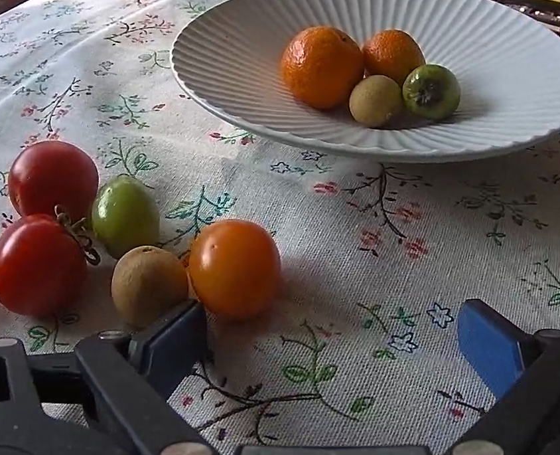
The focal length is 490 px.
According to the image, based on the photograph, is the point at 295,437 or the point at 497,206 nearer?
the point at 295,437

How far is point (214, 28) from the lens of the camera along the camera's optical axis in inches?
10.12

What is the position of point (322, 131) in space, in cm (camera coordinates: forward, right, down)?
(20.8, 1.8, -4.1)

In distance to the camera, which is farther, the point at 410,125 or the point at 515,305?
the point at 410,125

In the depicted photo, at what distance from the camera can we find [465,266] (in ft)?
0.555

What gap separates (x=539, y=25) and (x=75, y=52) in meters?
0.305

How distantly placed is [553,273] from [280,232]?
103 millimetres

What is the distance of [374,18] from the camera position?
0.946ft

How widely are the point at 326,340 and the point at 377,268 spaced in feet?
0.112

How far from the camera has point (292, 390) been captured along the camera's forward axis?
138 millimetres

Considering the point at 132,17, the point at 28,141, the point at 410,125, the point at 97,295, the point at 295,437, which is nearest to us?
the point at 295,437

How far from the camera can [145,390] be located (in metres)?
0.076

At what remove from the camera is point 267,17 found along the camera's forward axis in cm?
27.8

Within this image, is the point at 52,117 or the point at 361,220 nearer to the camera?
the point at 361,220

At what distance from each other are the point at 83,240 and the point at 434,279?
127 mm

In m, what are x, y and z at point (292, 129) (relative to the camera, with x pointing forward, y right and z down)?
(0.193, 0.005, -0.039)

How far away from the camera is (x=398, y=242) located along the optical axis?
7.05 inches

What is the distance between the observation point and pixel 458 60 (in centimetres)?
25.8

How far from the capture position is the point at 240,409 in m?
0.134

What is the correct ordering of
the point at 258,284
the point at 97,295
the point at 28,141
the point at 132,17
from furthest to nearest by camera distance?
the point at 132,17 > the point at 28,141 > the point at 97,295 > the point at 258,284

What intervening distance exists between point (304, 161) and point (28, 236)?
122 millimetres

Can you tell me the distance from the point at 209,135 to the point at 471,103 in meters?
0.131

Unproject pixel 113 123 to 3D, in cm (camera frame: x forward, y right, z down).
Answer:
(24.7, -8.9, -5.3)
